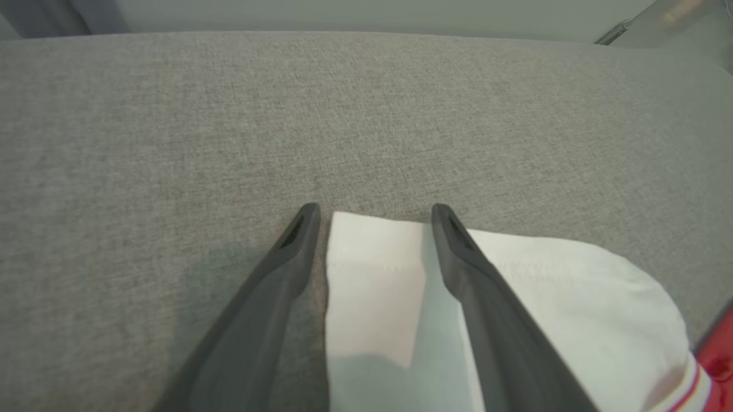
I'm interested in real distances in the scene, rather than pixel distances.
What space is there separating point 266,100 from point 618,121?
205 mm

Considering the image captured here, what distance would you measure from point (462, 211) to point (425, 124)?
0.133ft

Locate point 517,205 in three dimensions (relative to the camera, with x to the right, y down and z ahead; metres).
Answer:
(0.063, 0.003, 0.115)

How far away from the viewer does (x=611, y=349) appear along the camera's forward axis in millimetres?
97

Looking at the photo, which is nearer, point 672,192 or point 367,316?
point 367,316

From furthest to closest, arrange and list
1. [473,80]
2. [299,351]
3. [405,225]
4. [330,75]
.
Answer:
[473,80]
[330,75]
[405,225]
[299,351]

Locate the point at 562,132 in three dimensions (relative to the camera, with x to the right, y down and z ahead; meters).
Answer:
(0.103, -0.035, 0.144)

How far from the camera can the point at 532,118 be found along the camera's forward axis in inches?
5.56

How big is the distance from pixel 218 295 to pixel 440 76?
131 mm

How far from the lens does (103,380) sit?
0.065 metres

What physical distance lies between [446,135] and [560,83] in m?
0.104

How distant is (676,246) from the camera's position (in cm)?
13.8

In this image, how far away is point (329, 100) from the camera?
114 millimetres

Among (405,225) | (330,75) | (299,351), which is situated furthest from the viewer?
(330,75)

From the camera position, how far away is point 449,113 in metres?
0.126

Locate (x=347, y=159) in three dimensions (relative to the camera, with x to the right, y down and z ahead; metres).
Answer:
(-0.007, -0.014, 0.103)

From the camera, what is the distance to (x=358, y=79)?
0.123 metres

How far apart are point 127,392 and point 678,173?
0.284 metres

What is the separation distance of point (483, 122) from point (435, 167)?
4.0 centimetres

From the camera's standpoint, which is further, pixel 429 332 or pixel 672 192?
pixel 672 192

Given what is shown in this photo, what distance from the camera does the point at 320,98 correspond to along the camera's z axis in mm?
113

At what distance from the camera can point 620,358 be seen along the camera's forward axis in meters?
0.097

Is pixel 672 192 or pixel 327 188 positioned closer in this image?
pixel 327 188
